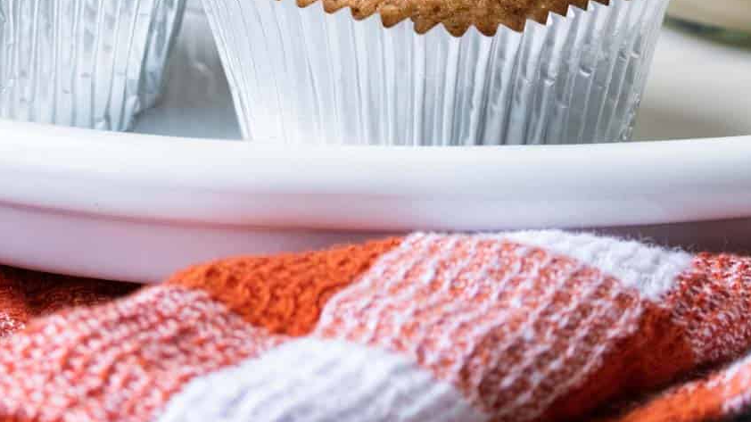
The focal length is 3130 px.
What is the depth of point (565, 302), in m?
0.409
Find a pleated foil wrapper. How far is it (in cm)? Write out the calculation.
Pixel: (425, 70)
Opposite edges: (218, 45), (646, 79)
Size in the image = sqrt((646 - 218)**2 + (79 - 45)**2) = 429 px
Physical size ~ 6.3 cm
Depth = focal length * physical size / size in the image = 3130 * 6.3 / 429 = 46.0 cm
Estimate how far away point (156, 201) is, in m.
0.432
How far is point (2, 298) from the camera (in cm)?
44.1
